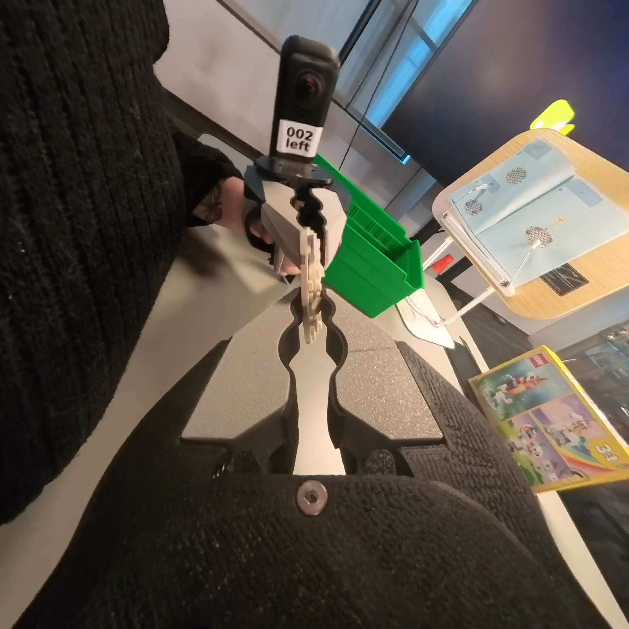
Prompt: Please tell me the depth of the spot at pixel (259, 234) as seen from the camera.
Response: 261 mm.

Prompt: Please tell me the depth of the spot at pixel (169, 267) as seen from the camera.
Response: 208 mm.

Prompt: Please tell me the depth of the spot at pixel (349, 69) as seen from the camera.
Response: 2171 mm.

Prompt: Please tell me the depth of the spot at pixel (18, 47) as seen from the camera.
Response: 77 mm.

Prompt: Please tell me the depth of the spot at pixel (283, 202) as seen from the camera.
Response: 194 mm.

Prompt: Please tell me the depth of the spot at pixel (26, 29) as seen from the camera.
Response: 78 mm.

